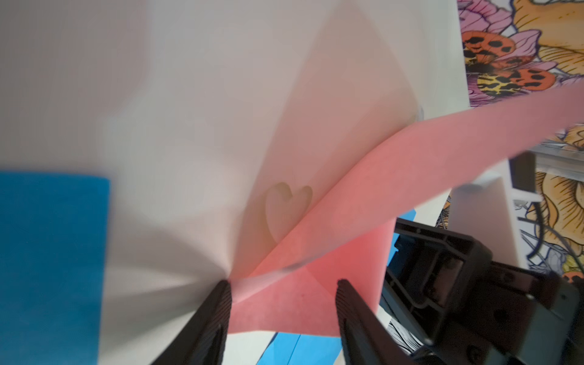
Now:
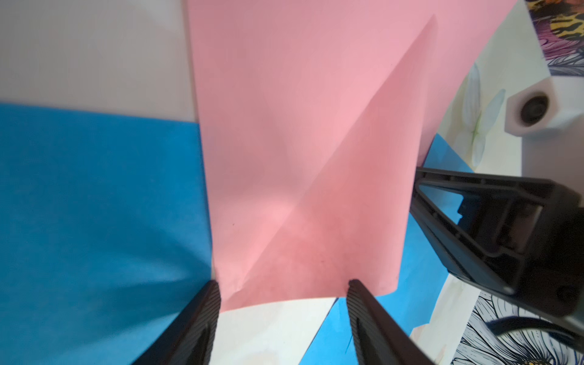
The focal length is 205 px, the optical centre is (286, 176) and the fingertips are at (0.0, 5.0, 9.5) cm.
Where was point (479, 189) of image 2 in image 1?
[414, 237]
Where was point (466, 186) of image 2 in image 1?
[404, 233]
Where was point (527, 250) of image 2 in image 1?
[447, 303]
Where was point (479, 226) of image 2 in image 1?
[410, 273]
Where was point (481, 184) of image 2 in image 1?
[416, 233]
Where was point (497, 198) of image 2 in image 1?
[428, 246]
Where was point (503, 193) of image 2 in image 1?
[433, 244]
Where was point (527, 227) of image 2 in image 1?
[450, 280]
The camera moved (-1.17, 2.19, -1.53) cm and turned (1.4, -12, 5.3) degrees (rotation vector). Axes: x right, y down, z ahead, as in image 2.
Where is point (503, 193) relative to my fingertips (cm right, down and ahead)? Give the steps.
In image 1: (433, 244)
Lens distortion: small, but non-square pixels can throw off triangulation
Estimated depth ≈ 12.9 cm
Right of the camera ≈ 13.8 cm
Down from the camera ≈ 1.0 cm
From the fingertips = (right, down, depth) − fingertips = (13.8, 1.0, 12.9) − (0.0, 5.0, 9.5) = (13.8, -4.0, 3.4) cm
If I closed now, would that point be between the fingertips? no
